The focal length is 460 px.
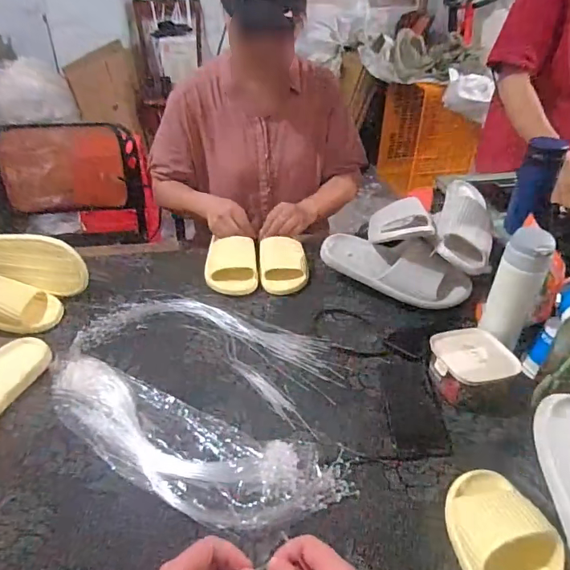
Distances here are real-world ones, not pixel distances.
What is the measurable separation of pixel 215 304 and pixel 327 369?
253 millimetres

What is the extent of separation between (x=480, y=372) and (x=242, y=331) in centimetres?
38.5

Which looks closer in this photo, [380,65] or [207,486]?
[207,486]

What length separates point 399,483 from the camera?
1.930ft

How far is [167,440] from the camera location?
0.620 meters

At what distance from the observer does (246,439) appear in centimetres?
62.3

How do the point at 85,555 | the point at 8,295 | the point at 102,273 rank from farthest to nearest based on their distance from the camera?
the point at 102,273 → the point at 8,295 → the point at 85,555

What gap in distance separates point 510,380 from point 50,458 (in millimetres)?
642

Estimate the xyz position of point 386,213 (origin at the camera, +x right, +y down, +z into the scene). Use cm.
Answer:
(20.1, -14.2, 92.0)

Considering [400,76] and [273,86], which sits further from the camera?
[400,76]

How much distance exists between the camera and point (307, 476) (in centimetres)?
57.6

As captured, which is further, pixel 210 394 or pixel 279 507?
pixel 210 394

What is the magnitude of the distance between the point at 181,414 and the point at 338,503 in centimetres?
24.8

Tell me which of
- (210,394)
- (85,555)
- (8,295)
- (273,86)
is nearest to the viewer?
(85,555)

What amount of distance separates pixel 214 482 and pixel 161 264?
1.788ft

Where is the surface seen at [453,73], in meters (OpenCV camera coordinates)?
(0.907, -1.141, 2.503)

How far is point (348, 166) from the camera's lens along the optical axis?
1152 mm

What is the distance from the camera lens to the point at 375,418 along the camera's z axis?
0.666 metres

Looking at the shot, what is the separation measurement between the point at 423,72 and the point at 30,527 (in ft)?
8.790

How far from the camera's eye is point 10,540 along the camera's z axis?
52.1 centimetres

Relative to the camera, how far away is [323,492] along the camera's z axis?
565mm

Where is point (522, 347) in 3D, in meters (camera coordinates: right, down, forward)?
(0.399, 0.105, 0.781)

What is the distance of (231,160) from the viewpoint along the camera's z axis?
1.073 metres
